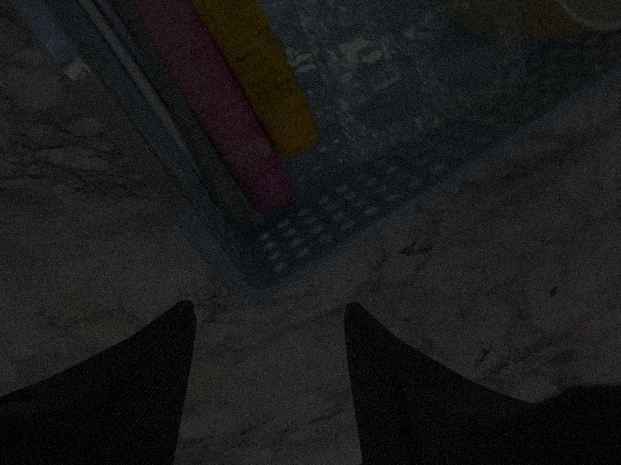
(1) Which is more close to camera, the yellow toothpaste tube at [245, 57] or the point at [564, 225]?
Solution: yellow toothpaste tube at [245, 57]
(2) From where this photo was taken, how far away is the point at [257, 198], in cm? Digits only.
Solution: 28.3
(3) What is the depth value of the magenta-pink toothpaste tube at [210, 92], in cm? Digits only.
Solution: 26.0
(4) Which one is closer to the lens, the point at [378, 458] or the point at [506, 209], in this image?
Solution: point at [378, 458]
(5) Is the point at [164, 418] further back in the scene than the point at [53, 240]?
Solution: no
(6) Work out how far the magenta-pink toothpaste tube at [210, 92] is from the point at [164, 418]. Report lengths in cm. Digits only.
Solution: 19.8
